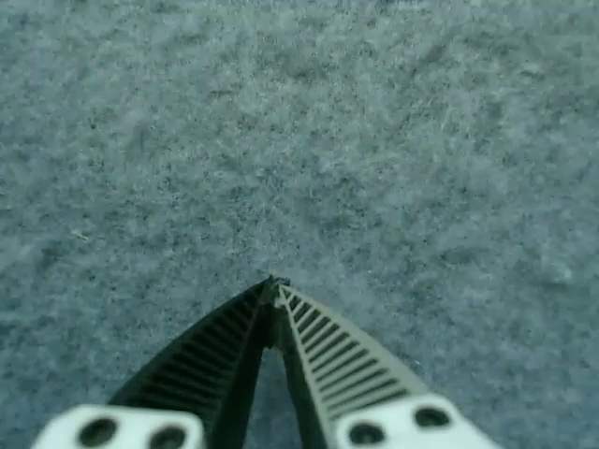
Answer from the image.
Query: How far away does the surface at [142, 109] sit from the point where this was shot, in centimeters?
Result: 15.1 cm
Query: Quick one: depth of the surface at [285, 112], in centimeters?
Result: 15.1 cm
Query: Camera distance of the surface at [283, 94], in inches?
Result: 6.0 in
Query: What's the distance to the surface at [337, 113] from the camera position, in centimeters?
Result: 15.1 cm
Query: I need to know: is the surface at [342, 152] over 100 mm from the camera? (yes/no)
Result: yes
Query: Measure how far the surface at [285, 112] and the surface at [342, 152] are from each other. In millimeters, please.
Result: 25 mm
